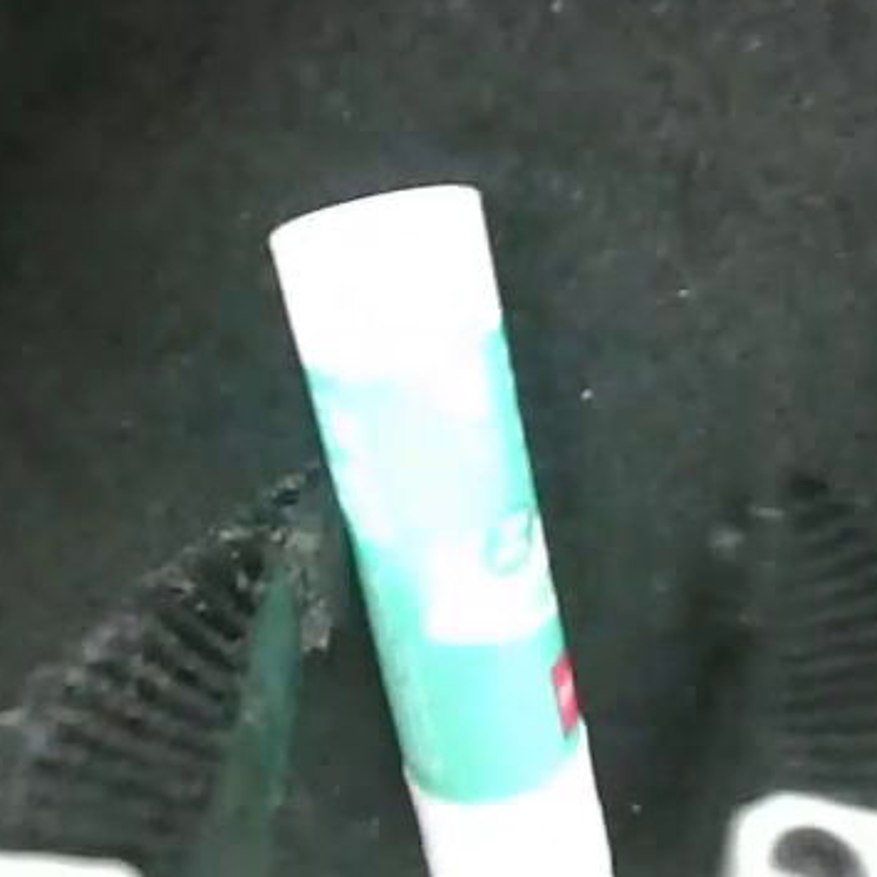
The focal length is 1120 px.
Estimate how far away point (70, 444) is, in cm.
12.6
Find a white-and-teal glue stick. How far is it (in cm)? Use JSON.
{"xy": [390, 281], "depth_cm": 11.1}
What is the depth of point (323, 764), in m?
0.137
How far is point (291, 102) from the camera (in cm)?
11.9
